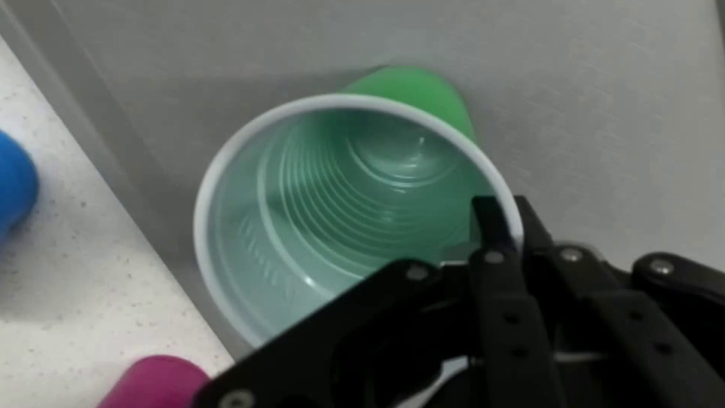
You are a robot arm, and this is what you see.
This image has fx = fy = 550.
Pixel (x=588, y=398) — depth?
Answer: ~86 millimetres
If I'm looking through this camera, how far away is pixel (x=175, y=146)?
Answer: ~276 millimetres
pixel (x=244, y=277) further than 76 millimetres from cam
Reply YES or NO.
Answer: YES
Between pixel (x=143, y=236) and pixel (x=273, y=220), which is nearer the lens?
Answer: pixel (x=273, y=220)
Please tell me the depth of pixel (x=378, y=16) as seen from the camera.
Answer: ~237 millimetres
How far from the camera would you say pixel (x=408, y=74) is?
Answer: ~237 millimetres
